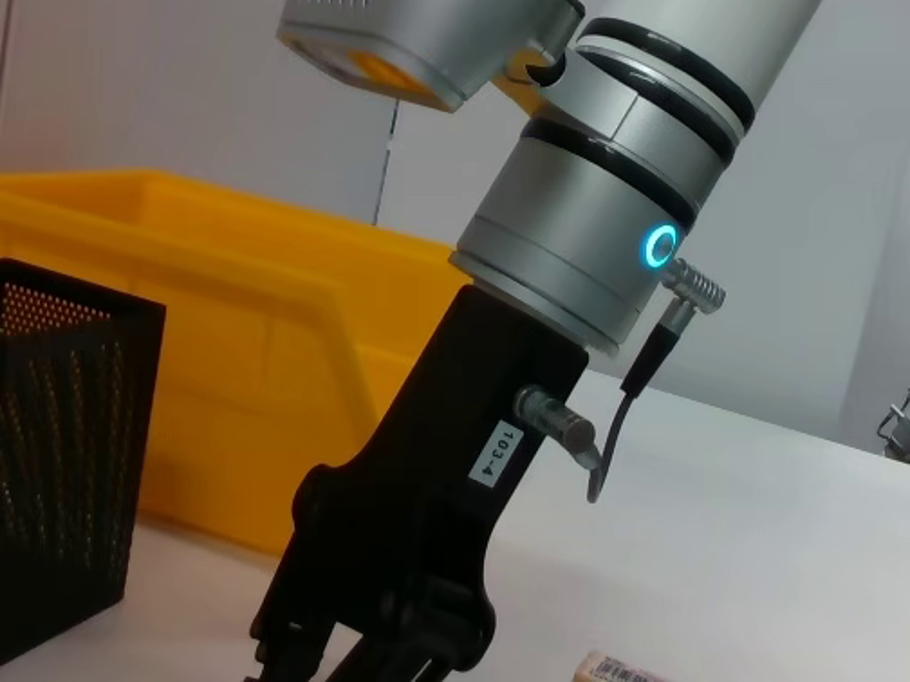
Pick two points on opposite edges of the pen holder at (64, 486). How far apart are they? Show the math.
True span ≈ 11.7 cm
Edges: (83, 282), (83, 621)
Span in the image = 621 - 282 = 339 px
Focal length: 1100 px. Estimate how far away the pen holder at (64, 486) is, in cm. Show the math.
Depth = focal length × true span / span in the image = 1100 × 11.7 / 339 = 38.0 cm
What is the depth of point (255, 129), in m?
0.72
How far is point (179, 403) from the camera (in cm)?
45.0
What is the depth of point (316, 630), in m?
0.31
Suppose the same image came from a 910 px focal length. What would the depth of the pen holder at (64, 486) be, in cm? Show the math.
Depth = focal length × true span / span in the image = 910 × 11.7 / 339 = 31.4 cm
